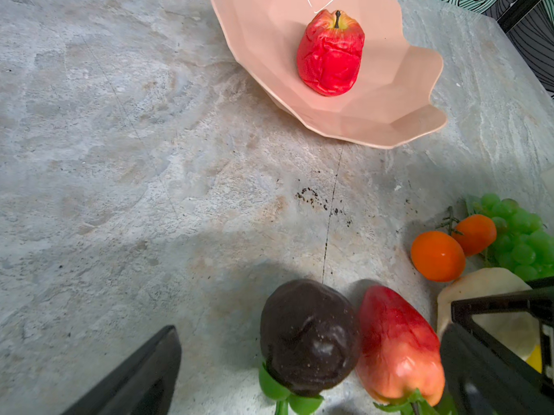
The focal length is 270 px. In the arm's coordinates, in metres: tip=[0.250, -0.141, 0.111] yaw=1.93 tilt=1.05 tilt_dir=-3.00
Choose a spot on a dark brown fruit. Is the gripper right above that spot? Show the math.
Dark brown fruit: pixel (308, 338)
Spot straight below the gripper: (263, 344)
Offset right in the image: about 0.019 m
Offset up in the image: about 0.002 m
Image right, in the arm's axes = (cos(yaw), sin(yaw)) = (cos(1.93), sin(1.93)) = (-0.352, 0.936)
Image up, in the arm's axes = (-sin(yaw), cos(yaw)) = (-0.936, -0.352)
Move = offset right * image right + offset up * image up = 0.019 * (-0.352, 0.936) + 0.002 * (-0.936, -0.352) = (-0.009, 0.017) m
New position = tip + move = (0.250, -0.141) + (-0.009, 0.017) = (0.241, -0.124) m
Distance to move = sqrt((-0.009)^2 + 0.017^2) = 0.019 m
Lined up (within 0.02 m)? 0.019 < 0.02, so yes
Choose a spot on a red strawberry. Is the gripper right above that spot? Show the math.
Red strawberry: pixel (397, 346)
Spot straight below the gripper: (263, 344)
Offset right in the image: about 0.082 m
Offset up in the image: about -0.001 m
Image right, in the arm's axes = (cos(yaw), sin(yaw)) = (cos(1.93), sin(1.93)) = (-0.352, 0.936)
Image up, in the arm's axes = (-sin(yaw), cos(yaw)) = (-0.936, -0.352)
Move = offset right * image right + offset up * image up = 0.082 * (-0.352, 0.936) + (-0.001) * (-0.936, -0.352) = (-0.028, 0.077) m
New position = tip + move = (0.250, -0.141) + (-0.028, 0.077) = (0.222, -0.064) m
Distance to move = sqrt((-0.028)^2 + 0.077^2) = 0.082 m
Lined up (within 0.02 m)? 0.082 >= 0.02, so no
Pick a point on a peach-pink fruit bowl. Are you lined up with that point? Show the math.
Peach-pink fruit bowl: pixel (389, 112)
Spot straight below the gripper: (263, 344)
Offset right in the image: about 0.128 m
Offset up in the image: about 0.213 m
Image right, in the arm's axes = (cos(yaw), sin(yaw)) = (cos(1.93), sin(1.93)) = (-0.352, 0.936)
Image up, in the arm's axes = (-sin(yaw), cos(yaw)) = (-0.936, -0.352)
Move = offset right * image right + offset up * image up = 0.128 * (-0.352, 0.936) + 0.213 * (-0.936, -0.352) = (-0.244, 0.045) m
New position = tip + move = (0.250, -0.141) + (-0.244, 0.045) = (0.006, -0.096) m
Distance to move = sqrt((-0.244)^2 + 0.045^2) = 0.248 m
Lined up (within 0.02 m)? 0.248 >= 0.02, so no
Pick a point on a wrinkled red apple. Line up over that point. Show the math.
Wrinkled red apple: pixel (330, 54)
Spot straight below the gripper: (263, 344)
Offset right in the image: about 0.041 m
Offset up in the image: about 0.225 m
Image right, in the arm's axes = (cos(yaw), sin(yaw)) = (cos(1.93), sin(1.93)) = (-0.352, 0.936)
Image up, in the arm's axes = (-sin(yaw), cos(yaw)) = (-0.936, -0.352)
Move = offset right * image right + offset up * image up = 0.041 * (-0.352, 0.936) + 0.225 * (-0.936, -0.352) = (-0.225, -0.041) m
New position = tip + move = (0.250, -0.141) + (-0.225, -0.041) = (0.025, -0.182) m
Distance to move = sqrt((-0.225)^2 + (-0.041)^2) = 0.229 m
Already lined up (within 0.02 m)? 0.229 >= 0.02, so no
